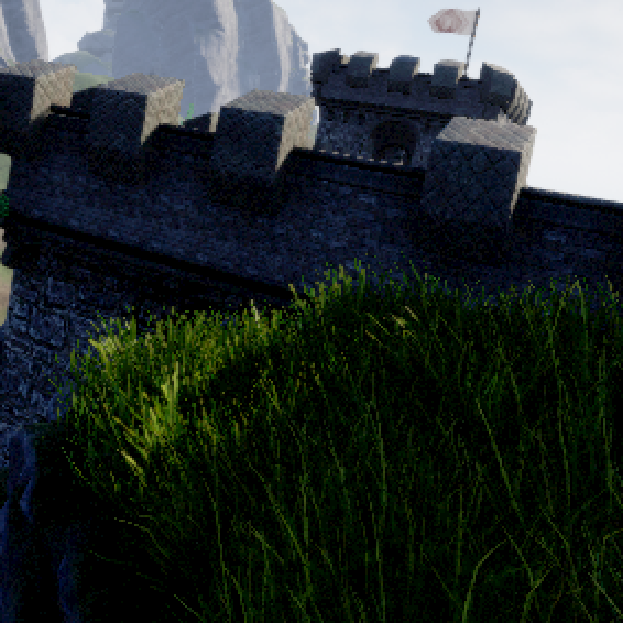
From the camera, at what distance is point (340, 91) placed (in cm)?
4191

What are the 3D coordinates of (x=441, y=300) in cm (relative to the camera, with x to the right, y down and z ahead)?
(93, -11, 534)

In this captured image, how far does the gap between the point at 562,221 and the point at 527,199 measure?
64cm

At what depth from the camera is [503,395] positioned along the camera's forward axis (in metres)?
4.16

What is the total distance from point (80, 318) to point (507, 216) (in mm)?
9473

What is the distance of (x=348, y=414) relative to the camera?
15.0 feet

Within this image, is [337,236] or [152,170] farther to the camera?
[152,170]

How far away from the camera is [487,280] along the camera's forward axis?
1176cm

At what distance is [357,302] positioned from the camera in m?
5.97

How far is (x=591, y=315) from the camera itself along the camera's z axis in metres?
5.05

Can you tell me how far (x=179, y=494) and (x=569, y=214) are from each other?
8.90 m

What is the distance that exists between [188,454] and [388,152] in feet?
155

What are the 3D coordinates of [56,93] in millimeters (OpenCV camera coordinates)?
(-5724, -4873, 14730)

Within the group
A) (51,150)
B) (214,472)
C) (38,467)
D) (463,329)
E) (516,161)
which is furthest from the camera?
(51,150)

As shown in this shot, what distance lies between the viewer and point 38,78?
46.4ft

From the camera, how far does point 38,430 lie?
5.87 m

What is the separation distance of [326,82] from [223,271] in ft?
104

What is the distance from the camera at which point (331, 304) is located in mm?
6027

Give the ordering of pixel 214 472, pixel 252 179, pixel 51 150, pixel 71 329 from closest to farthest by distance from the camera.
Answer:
pixel 214 472, pixel 252 179, pixel 51 150, pixel 71 329

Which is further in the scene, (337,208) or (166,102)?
(166,102)

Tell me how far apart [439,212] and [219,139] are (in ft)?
13.8

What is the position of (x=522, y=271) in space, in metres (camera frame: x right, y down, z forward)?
(3.26, -0.70, 11.56)

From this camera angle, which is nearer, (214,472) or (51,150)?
(214,472)
